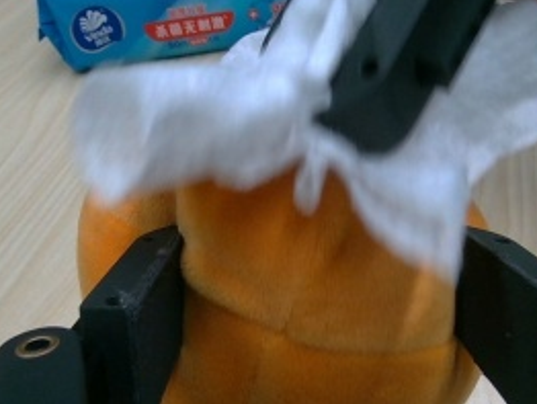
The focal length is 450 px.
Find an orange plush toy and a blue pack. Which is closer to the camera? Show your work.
Orange plush toy: at (324, 376), depth: about 7.7 cm
Blue pack: at (109, 19), depth: about 29.2 cm
Comparison: 7.7 < 29.2
Closer to the camera: orange plush toy
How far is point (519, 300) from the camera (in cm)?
7.3
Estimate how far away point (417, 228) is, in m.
0.084
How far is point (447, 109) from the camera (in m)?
0.093
